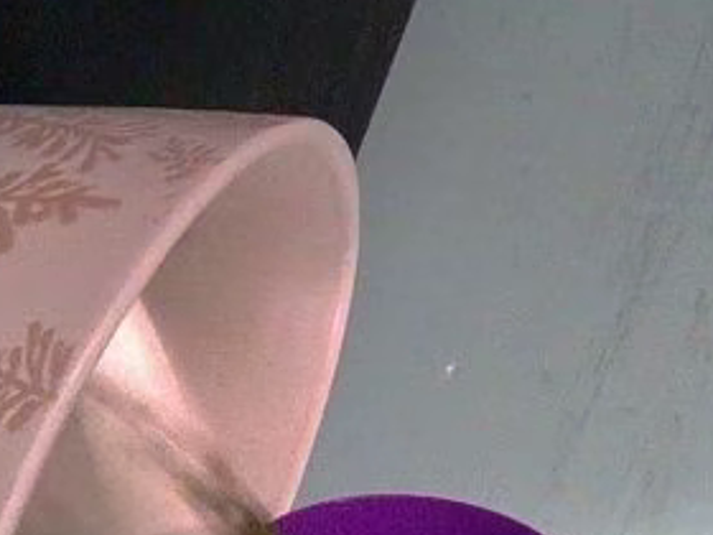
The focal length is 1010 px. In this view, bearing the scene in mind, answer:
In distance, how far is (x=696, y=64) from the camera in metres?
0.750

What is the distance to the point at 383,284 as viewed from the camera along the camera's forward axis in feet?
2.522

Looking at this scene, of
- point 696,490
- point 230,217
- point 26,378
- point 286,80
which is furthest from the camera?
point 696,490

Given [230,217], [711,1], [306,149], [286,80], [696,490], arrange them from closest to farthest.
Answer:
1. [306,149]
2. [230,217]
3. [286,80]
4. [696,490]
5. [711,1]

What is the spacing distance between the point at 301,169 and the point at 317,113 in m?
0.226

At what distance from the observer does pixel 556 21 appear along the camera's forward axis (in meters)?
0.774

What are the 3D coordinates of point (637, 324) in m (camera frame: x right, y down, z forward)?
(0.202, 0.041, 0.729)

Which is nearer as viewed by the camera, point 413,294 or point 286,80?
point 286,80

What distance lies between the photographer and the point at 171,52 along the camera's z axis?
26.9 cm

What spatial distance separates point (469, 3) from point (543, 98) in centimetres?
9.7

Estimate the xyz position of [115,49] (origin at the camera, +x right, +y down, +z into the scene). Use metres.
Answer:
(-0.058, -0.053, 0.241)

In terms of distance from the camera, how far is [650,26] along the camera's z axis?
0.761 metres

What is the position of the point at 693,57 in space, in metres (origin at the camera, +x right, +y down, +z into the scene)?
(0.250, -0.156, 0.751)

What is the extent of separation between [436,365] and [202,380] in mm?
536

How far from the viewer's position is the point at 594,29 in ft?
2.520

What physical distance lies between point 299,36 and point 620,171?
449mm

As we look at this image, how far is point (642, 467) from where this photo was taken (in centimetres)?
71.3

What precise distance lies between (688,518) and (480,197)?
0.273 metres

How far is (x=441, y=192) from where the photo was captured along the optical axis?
0.771 m

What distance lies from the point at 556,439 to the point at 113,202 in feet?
2.110

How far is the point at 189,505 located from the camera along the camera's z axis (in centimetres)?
22.5

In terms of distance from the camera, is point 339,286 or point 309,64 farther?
point 309,64

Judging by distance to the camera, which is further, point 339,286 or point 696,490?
point 696,490
